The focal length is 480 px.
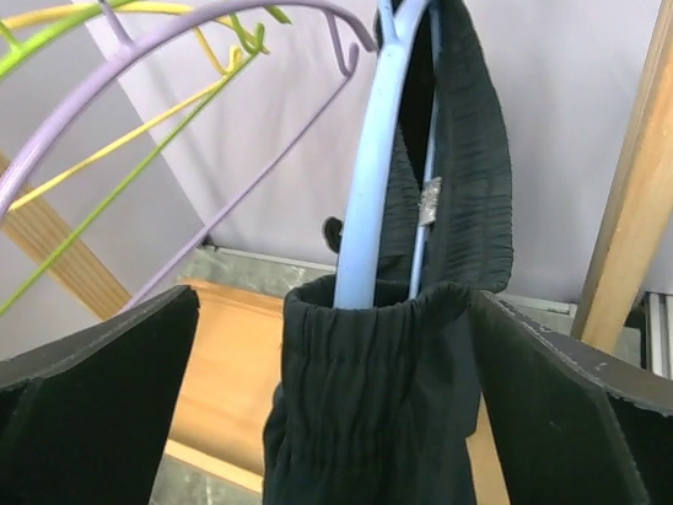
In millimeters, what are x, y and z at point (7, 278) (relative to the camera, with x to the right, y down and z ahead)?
(-390, 30, 579)

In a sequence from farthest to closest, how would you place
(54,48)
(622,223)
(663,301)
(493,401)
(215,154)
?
(215,154), (663,301), (54,48), (622,223), (493,401)

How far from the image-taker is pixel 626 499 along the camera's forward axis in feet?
0.21

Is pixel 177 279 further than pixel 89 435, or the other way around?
pixel 177 279

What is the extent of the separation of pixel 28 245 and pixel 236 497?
1.192 ft

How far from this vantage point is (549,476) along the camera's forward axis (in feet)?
0.29

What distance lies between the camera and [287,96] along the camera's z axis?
0.59 meters

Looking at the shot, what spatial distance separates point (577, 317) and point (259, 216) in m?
0.60

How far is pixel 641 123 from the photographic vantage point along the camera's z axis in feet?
0.50

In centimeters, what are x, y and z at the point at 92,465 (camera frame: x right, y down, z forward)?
(-4.6, 4.0, 9.2)

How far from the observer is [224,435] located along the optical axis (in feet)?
2.04

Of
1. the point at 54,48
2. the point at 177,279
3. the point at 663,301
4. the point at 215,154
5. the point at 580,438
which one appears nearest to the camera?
the point at 580,438

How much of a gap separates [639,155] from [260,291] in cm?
66.8

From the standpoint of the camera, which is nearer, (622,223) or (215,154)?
(622,223)

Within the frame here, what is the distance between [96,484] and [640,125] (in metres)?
0.18

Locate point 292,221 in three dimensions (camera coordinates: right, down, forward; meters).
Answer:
(-0.070, -0.050, 0.777)

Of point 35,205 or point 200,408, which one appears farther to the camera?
point 200,408

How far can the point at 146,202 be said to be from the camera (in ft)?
2.45

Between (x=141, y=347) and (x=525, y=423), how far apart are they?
0.285 feet

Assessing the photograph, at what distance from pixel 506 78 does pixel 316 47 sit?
0.669 ft

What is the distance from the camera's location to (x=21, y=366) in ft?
0.28

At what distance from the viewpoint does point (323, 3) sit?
1.096ft

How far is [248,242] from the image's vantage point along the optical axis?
86.8 cm
